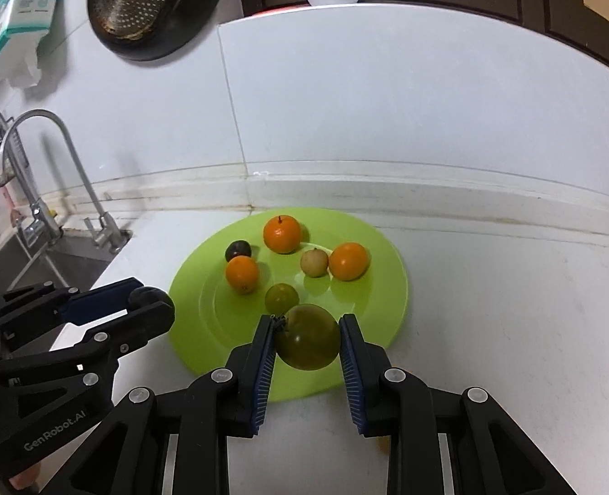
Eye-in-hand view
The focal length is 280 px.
Depth to pixel [302, 390], please. Roughly is fine. Reply in plain English.
Pixel [302, 390] sits about 17 centimetres away.

If I'm looking through this camera, how far away is pixel [436, 86]? Roughly is fine. Reply in plain English.
23 centimetres, roughly.

What distance is pixel [515, 293] from the camera at? Roughly is fine. Reply in plain English.
Pixel [515, 293] sits about 22 centimetres away.

Under 10 centimetres from the camera, pixel [280, 137]? Write 1 for yes and 0 for no.
0

Check whether the distance from the camera to pixel [271, 77] is below 10 centimetres. Write 1 for yes and 0 for no.
0

